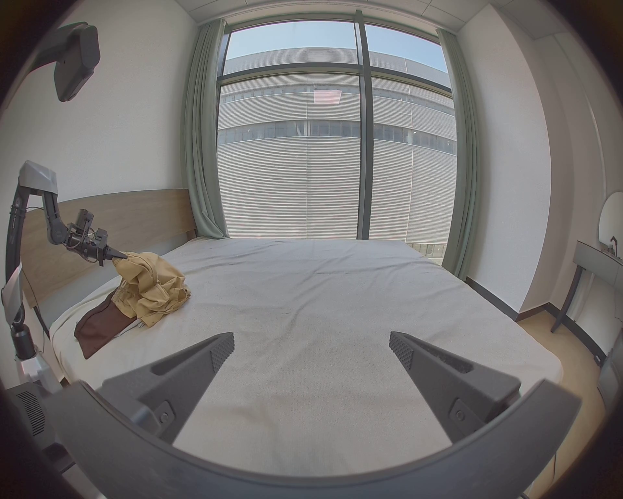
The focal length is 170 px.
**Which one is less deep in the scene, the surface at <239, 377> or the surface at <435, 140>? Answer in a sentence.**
The surface at <239, 377> is nearer the lens.

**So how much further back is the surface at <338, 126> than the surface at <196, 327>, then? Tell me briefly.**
0.88 meters farther.

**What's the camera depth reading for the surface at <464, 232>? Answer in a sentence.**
The surface at <464, 232> sits about 1.25 meters away.

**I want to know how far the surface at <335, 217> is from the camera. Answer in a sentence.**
The depth is 1.56 meters.

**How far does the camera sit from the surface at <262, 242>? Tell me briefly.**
Looks like 1.33 meters.

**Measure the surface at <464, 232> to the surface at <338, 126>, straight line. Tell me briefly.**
Roughly 1.54 meters.

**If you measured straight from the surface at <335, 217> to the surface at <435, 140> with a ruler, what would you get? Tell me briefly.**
Somewhere around 1.27 meters.

